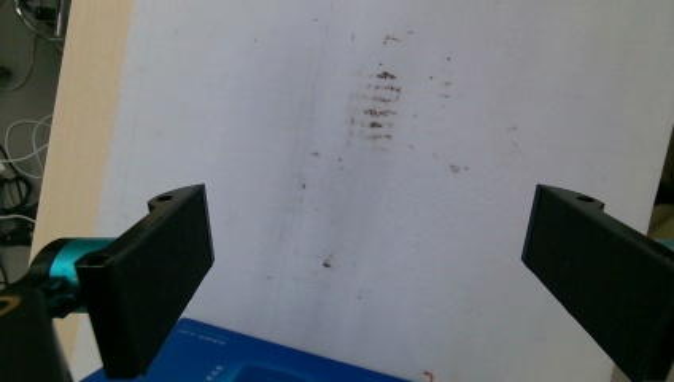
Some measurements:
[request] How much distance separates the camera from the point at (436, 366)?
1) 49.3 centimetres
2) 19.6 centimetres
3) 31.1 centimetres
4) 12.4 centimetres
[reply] 3)
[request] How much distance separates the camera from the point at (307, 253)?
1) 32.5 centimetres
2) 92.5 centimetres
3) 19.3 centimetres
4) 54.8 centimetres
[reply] 1)
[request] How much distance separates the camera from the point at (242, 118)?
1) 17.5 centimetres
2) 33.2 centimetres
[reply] 2)
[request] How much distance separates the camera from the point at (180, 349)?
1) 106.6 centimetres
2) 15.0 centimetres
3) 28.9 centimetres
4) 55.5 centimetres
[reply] 3)
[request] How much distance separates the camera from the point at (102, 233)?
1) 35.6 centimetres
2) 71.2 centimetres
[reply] 1)
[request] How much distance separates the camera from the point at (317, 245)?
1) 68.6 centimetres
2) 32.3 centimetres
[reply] 2)
